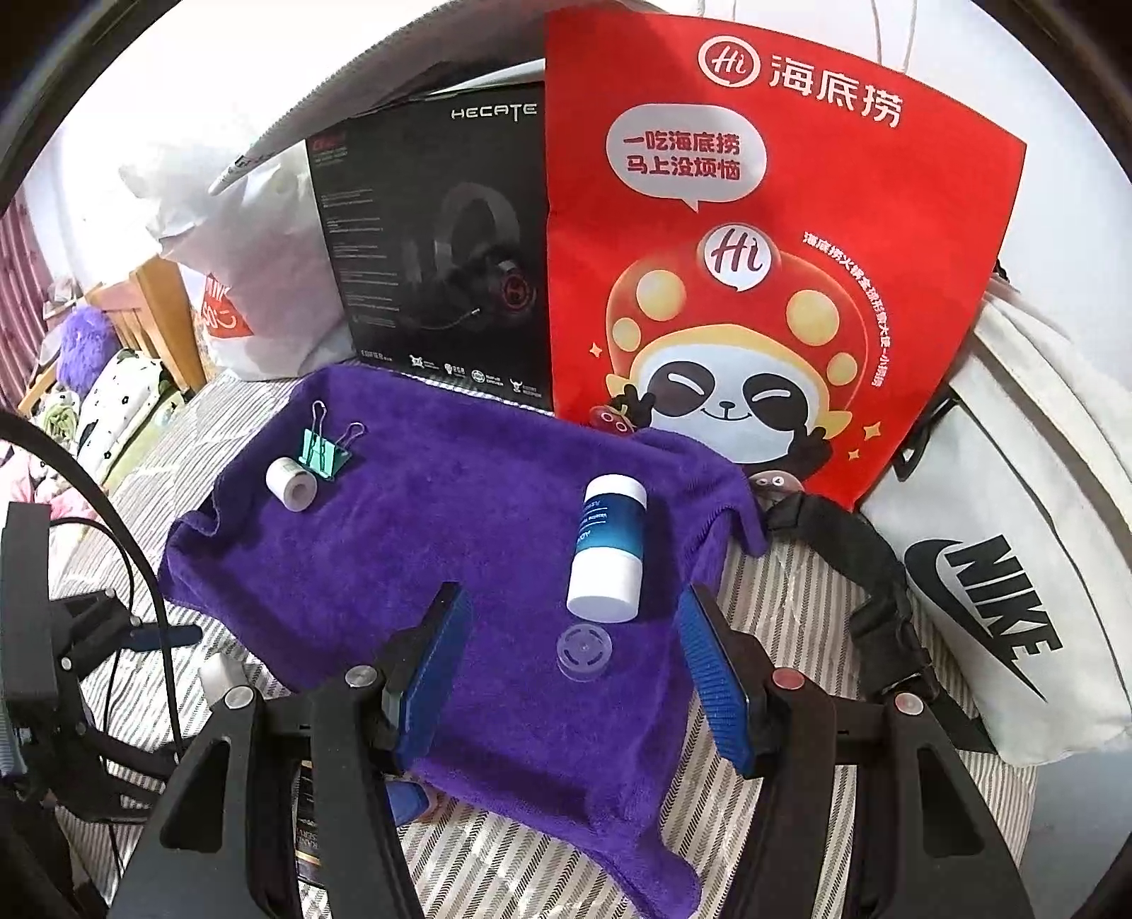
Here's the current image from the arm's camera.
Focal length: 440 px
Who's farther from the camera here, the purple plush towel at (x=465, y=489) or the cylinder at (x=603, y=592)?
Answer: purple plush towel
Compared to 14 mm, is the cylinder at (x=603, y=592) wider? Return a boolean.
Answer: True
The cylinder at (x=603, y=592) length? Give it in mm. Just the number.
Answer: 80
